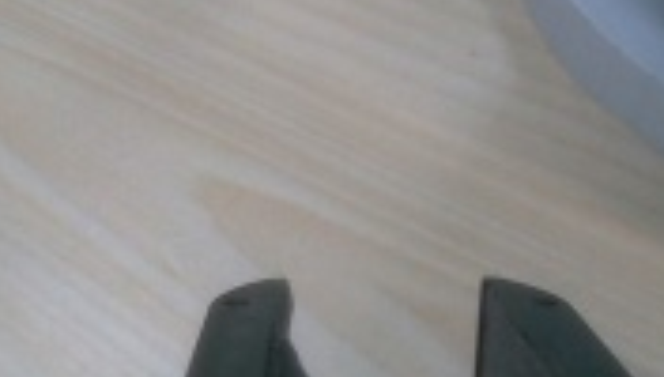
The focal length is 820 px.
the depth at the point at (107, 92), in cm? 18.7 cm
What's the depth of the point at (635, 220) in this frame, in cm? 16.3 cm
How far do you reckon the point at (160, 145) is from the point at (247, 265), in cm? 3.7 cm
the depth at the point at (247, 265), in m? 0.157 m
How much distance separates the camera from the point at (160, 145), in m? 0.177 m
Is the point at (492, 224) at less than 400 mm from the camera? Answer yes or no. yes
